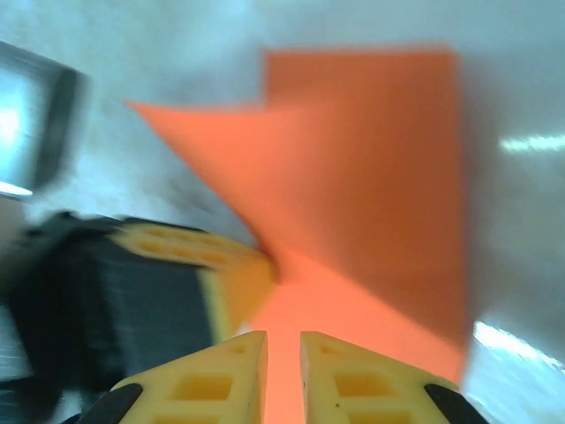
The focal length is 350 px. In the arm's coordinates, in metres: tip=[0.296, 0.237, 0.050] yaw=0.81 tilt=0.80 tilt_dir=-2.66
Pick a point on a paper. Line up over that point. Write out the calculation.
Paper: pixel (371, 203)
Going straight down, the gripper lands at: (369, 295)
Error right in the image ≈ -0.001 m
Error up in the image ≈ 0.033 m
Image right, in the arm's axes = (cos(yaw), sin(yaw)) = (cos(0.81), sin(0.81)) = (0.689, 0.724)
Image up, in the arm's axes = (-sin(yaw), cos(yaw)) = (-0.724, 0.689)
Move = error right * image right + error up * image up = -0.001 * (0.689, 0.724) + 0.033 * (-0.724, 0.689) = (-0.025, 0.022) m
Target = tip + move = (0.296, 0.237) + (-0.025, 0.022) = (0.271, 0.259) m
Length of the move = sqrt((-0.025)^2 + 0.022^2) = 0.033 m
Already lined up (within 0.02 m)? 0.033 >= 0.02, so no
